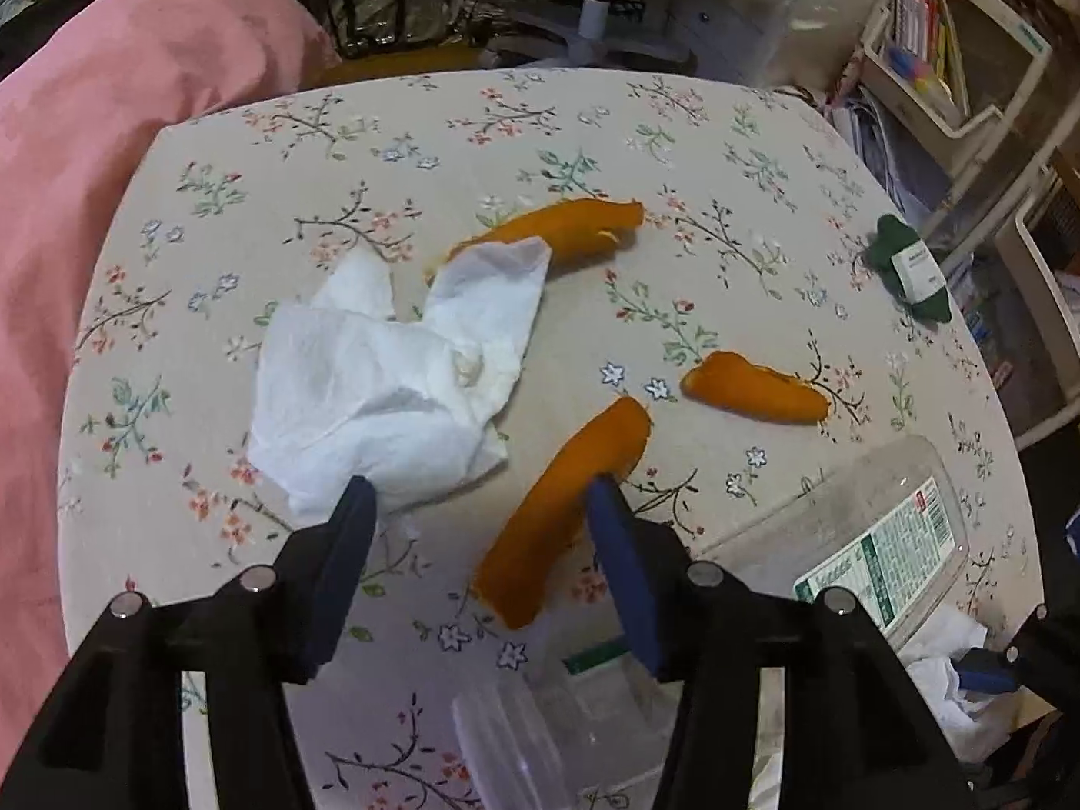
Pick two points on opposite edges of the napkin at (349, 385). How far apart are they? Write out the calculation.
Real span: about 8.3 cm
Edges: (256, 389), (518, 378)
Apparent span = sqrt((518 - 256)^2 + (389 - 378)^2) = 262 px
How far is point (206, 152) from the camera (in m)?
0.202
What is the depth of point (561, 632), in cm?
12.4
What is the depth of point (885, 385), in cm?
16.9
